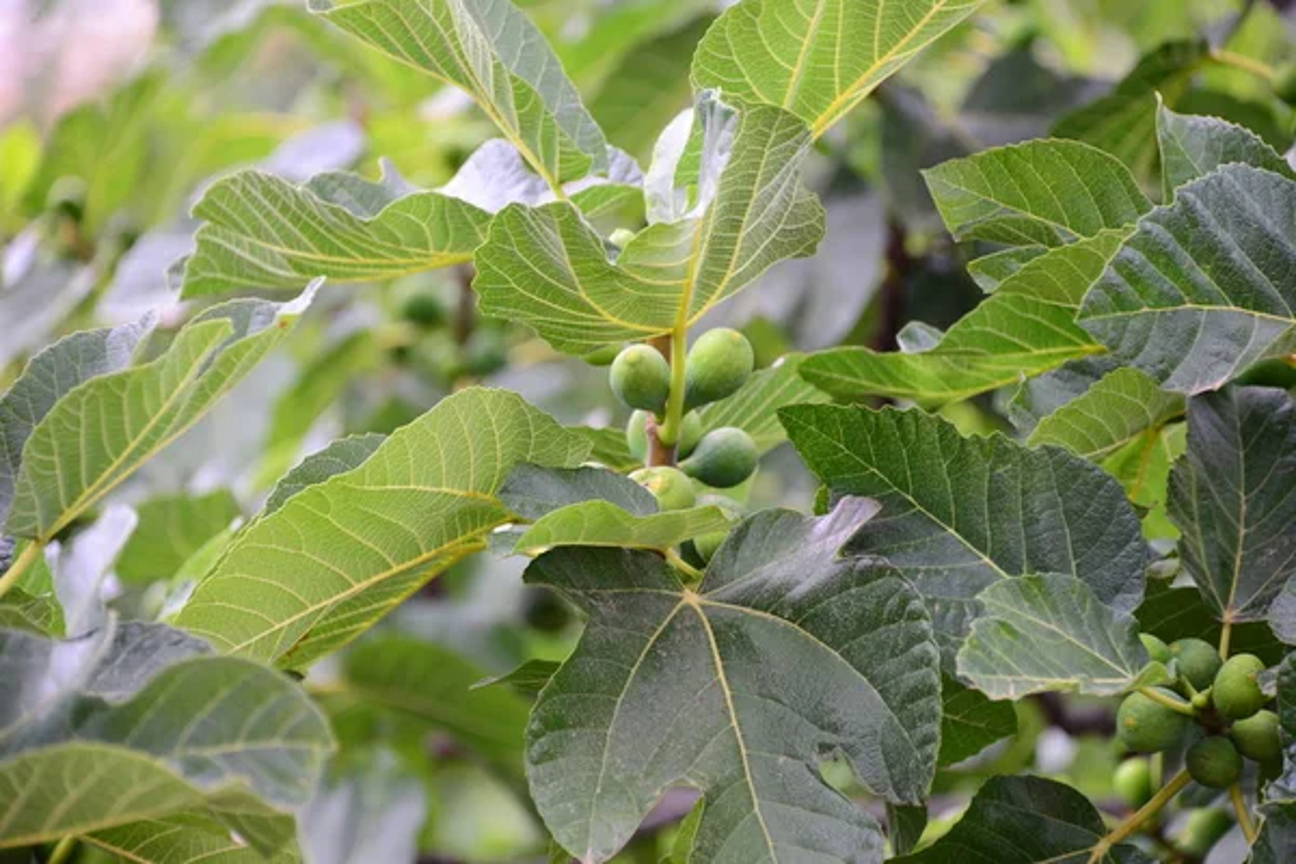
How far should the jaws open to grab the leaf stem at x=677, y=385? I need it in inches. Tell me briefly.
I'd say 0.2 in.

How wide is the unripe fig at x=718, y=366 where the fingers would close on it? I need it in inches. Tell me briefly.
I'd say 1.0 in.

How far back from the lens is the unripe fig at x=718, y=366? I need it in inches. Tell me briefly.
It's 34.7 in away.

